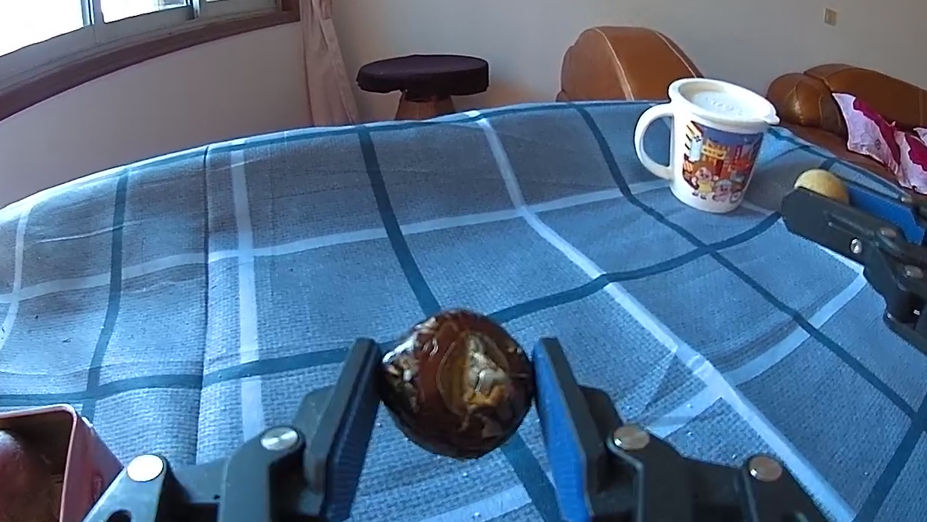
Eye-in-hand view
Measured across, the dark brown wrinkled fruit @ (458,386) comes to 3.7 cm.
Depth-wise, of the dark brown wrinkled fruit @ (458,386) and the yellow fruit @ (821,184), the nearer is the dark brown wrinkled fruit.
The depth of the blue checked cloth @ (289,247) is 30.3 cm.
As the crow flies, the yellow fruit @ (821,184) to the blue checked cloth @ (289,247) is 30.8 cm.
